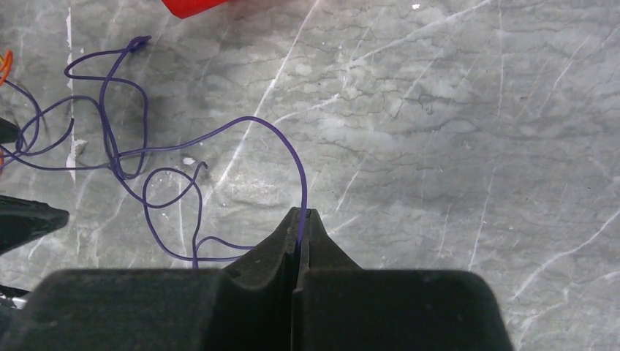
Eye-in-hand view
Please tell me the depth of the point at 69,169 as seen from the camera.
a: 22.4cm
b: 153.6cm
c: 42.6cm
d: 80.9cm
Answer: a
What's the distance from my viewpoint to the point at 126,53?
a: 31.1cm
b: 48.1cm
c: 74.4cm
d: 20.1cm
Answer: d
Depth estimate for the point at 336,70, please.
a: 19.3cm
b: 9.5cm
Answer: a
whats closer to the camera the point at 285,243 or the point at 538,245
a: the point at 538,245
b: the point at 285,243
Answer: b
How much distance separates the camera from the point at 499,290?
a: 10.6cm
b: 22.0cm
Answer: b
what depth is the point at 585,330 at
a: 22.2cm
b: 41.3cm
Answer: a
